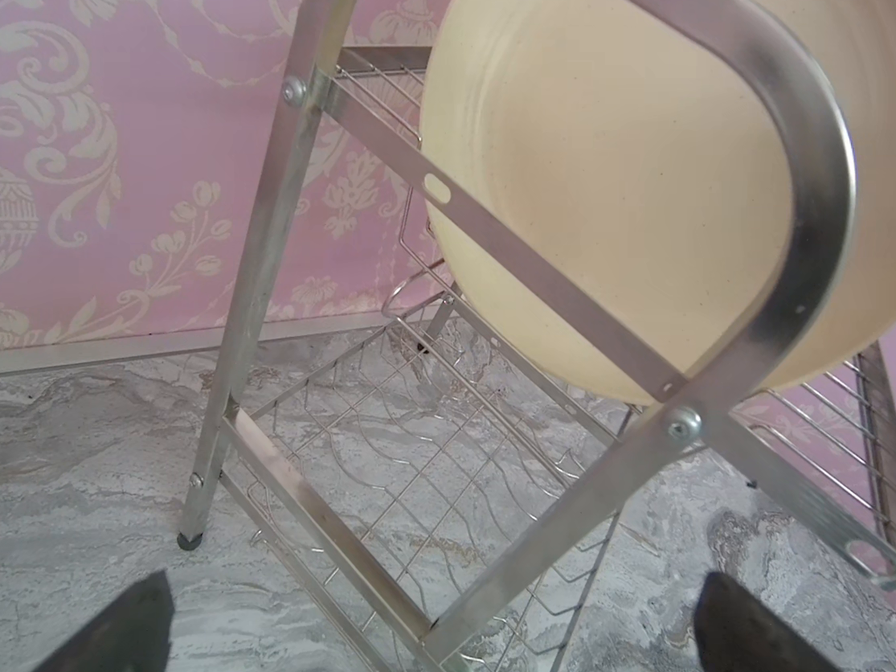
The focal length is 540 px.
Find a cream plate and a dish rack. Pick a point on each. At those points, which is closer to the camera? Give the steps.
Cream plate: at (591, 124), depth ≈ 22.4 cm
Dish rack: at (435, 478), depth ≈ 51.1 cm
Comparison: 22.4 < 51.1
Closer: cream plate
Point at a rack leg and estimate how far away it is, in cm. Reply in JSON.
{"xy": [296, 120], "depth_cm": 19.4}
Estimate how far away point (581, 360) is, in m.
0.210
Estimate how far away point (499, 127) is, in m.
0.233
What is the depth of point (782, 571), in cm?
62.5
